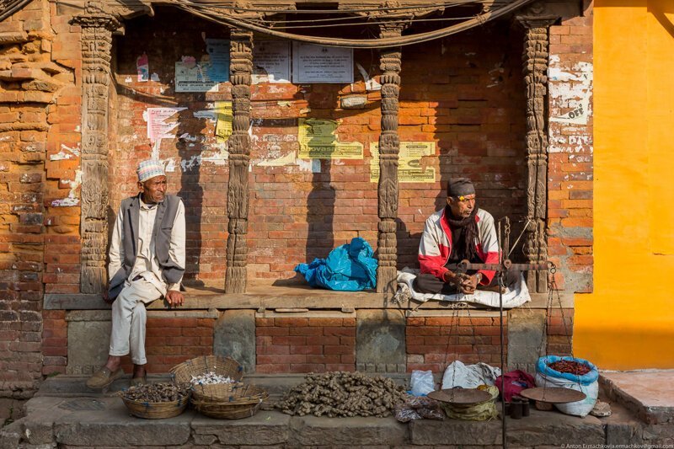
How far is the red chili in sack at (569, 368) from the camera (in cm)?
560.5
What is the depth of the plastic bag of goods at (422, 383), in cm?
592.2
